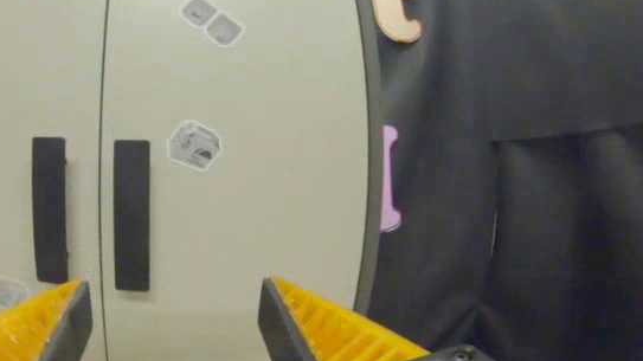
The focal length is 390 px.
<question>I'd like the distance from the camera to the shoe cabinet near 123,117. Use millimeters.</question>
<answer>291 millimeters</answer>
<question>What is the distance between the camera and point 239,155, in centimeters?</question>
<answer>33.1 centimeters</answer>
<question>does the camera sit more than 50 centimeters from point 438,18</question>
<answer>yes</answer>
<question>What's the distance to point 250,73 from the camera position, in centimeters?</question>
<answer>32.8 centimeters</answer>
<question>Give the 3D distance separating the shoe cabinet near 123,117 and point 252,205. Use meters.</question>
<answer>0.146 meters</answer>
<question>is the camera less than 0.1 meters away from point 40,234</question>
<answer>no</answer>
